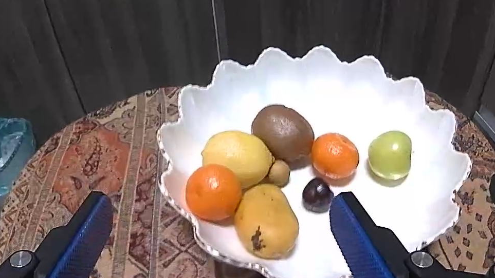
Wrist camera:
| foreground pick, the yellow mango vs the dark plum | yellow mango |
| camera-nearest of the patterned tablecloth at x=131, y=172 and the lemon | lemon |
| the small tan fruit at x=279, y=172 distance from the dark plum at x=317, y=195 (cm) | 4.5 |
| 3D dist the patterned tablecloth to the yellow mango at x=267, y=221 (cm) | 17.6 |
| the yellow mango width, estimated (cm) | 4.6 |
